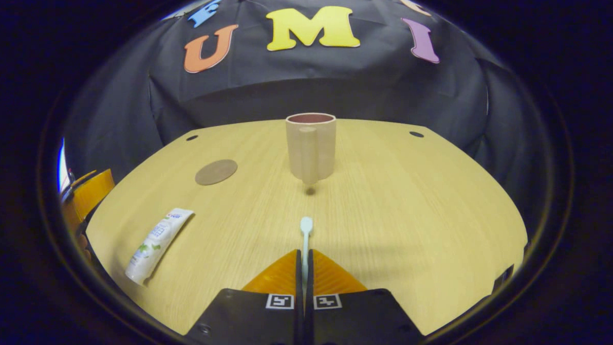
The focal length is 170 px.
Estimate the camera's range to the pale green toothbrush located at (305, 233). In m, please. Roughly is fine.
0.16 metres
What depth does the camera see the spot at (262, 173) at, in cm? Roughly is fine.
27 centimetres
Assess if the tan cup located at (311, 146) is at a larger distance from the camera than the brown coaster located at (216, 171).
nope
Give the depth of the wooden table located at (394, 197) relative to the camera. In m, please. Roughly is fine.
0.21 metres
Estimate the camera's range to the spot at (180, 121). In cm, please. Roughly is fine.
63 centimetres
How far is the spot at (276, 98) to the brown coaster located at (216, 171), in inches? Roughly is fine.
17 inches
